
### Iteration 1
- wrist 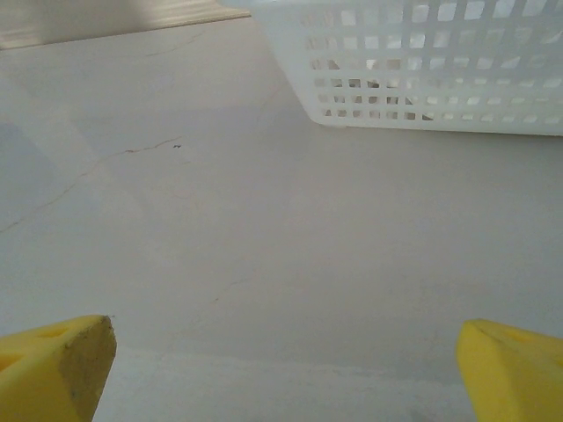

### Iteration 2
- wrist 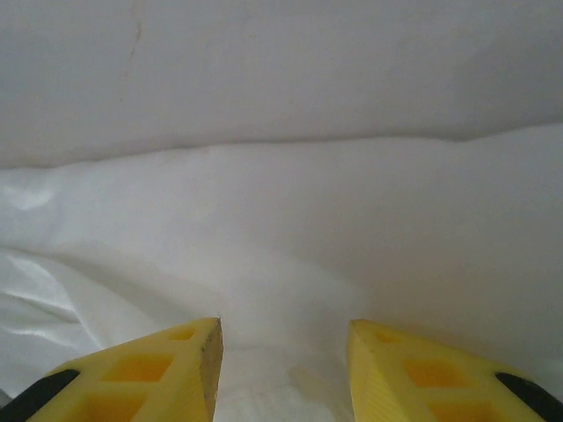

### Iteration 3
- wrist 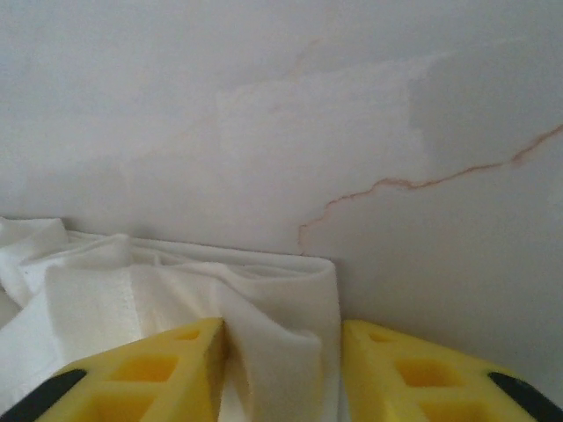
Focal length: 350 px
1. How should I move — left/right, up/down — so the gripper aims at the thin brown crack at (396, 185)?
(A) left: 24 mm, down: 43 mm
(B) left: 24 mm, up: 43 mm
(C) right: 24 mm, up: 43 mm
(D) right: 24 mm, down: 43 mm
C
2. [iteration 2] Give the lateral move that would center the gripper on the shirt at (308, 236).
Right: 8 mm.
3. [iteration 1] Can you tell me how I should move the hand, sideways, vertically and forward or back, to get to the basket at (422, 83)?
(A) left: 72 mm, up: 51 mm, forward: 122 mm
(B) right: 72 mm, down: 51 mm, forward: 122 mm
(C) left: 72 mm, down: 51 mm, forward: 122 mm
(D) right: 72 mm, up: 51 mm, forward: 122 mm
D
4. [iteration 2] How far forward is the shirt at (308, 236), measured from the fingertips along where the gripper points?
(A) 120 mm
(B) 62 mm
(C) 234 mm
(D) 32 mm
D
